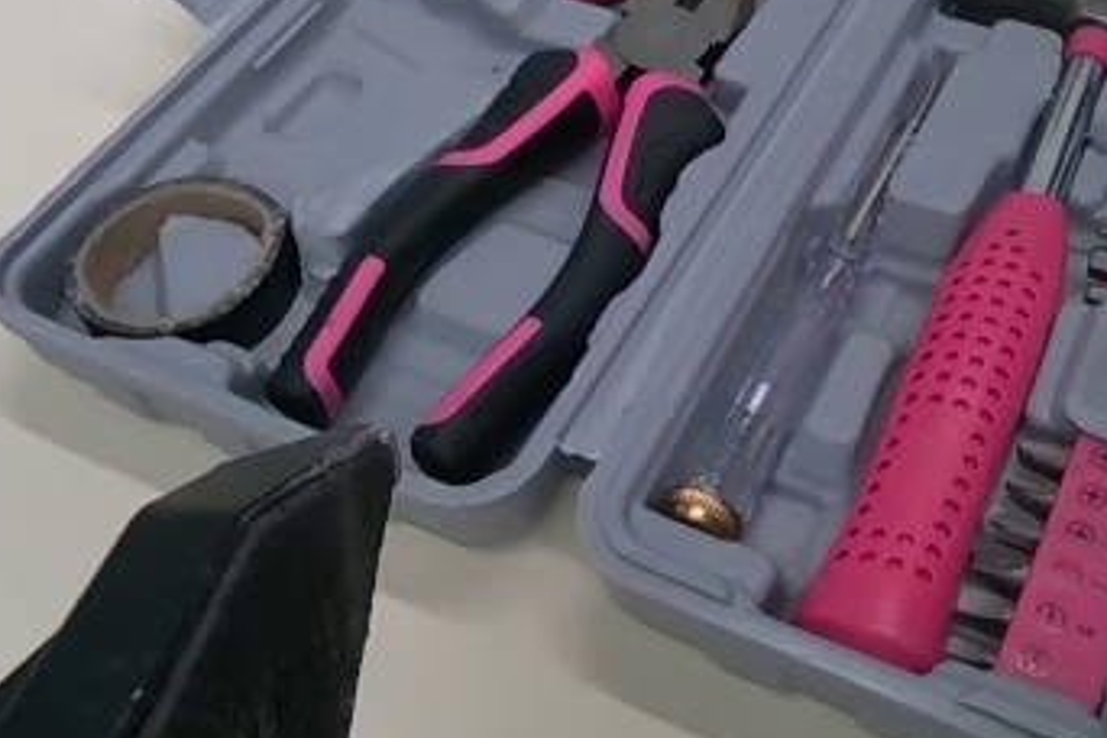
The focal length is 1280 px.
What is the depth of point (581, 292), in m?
0.237
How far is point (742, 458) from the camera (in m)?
0.221
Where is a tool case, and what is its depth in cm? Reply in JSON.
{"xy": [347, 63], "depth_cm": 29.2}
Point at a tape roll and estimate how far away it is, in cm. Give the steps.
Location: (131, 234)
Endpoints: (78, 251), (298, 265)
Apparent size = √((298 − 78)² + (265 − 251)²) = 220 px
Actual size ≈ 4.3 cm
Depth = focal length × actual size / apparent size = 1280 × 4.3 / 220 = 25.0 cm
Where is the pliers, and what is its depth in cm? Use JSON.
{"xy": [629, 89], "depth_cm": 26.8}
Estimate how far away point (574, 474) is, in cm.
22.9
